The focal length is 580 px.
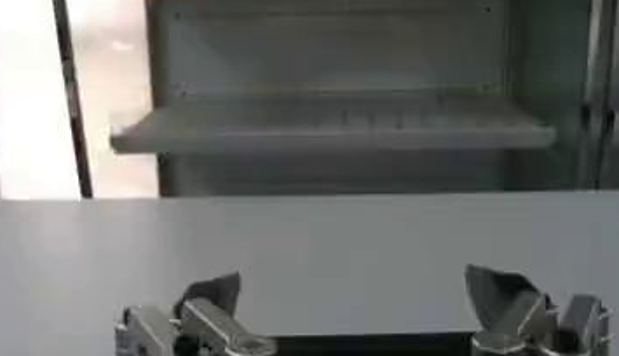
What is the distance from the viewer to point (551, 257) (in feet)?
1.545

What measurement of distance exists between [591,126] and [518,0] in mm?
479

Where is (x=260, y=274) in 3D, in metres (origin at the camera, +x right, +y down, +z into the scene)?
(-0.038, 0.077, 0.468)

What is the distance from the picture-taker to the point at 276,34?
1.461m

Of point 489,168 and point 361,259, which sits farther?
point 489,168

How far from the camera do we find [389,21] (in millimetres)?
1426

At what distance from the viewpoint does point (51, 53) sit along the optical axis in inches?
69.39

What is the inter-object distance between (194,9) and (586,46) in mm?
935

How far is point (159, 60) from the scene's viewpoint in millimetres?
1508

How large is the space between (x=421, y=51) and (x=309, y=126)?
42.6cm

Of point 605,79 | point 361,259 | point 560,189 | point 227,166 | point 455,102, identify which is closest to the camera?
point 361,259

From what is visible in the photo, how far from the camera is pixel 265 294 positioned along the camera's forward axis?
0.437 m

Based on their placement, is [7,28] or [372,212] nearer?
[372,212]

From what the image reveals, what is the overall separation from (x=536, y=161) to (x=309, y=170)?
1.866 feet

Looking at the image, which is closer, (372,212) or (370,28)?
(372,212)

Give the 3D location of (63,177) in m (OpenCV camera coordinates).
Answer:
(-0.779, -0.004, 1.881)

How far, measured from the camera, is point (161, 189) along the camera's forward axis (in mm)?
1575

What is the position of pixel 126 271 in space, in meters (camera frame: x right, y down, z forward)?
(-0.149, 0.076, 0.483)

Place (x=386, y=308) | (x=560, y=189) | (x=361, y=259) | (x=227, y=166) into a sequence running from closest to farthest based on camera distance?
(x=386, y=308) → (x=361, y=259) → (x=560, y=189) → (x=227, y=166)

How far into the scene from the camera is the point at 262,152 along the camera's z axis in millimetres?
1171

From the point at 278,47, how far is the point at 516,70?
1.978ft

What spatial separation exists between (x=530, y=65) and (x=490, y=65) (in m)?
0.150

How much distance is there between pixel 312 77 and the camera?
1.492m
